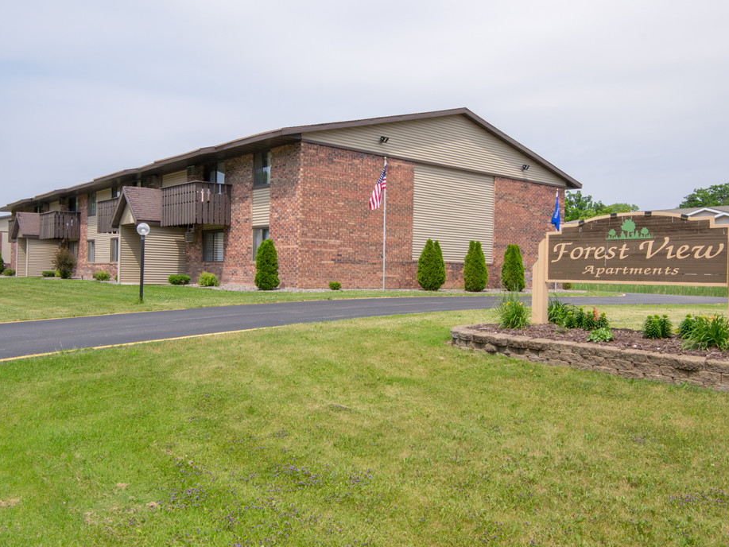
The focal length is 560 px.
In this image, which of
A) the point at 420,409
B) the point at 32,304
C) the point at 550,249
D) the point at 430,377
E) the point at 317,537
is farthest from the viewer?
the point at 32,304

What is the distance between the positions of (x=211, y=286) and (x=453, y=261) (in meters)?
11.4

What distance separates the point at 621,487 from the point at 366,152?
67.7 ft

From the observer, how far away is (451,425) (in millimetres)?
5310

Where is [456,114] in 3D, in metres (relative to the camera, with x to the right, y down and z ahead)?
(4.30, -7.44, 26.14)

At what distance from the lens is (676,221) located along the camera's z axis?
7.56 metres

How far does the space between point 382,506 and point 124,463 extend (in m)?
2.33

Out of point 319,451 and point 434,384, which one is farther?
point 434,384

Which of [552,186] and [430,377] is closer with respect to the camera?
[430,377]

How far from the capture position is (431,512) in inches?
152

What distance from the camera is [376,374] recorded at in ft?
22.8

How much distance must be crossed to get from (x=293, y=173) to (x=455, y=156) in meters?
8.65

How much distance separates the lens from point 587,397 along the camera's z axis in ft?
19.2

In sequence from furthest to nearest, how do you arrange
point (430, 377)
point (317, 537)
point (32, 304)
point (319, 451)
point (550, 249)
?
point (32, 304), point (550, 249), point (430, 377), point (319, 451), point (317, 537)

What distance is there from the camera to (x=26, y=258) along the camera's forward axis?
135ft

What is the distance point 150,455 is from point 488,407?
3.29 meters

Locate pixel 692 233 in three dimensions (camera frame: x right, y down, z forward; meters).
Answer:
(4.27, -0.52, 7.38)

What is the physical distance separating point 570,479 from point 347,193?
64.2 feet

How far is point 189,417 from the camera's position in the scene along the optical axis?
5.67 meters

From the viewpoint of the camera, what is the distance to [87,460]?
4.79m

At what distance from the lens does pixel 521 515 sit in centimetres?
378

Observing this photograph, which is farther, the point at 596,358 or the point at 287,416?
the point at 596,358

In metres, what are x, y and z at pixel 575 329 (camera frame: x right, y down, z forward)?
(3.01, 0.80, 8.04)
